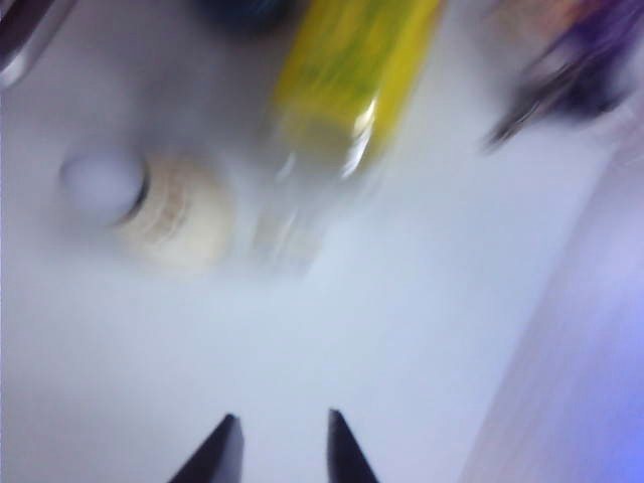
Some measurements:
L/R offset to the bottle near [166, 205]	left by 6.1 centimeters
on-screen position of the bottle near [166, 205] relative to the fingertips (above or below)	above
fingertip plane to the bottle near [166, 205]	11.2 centimeters
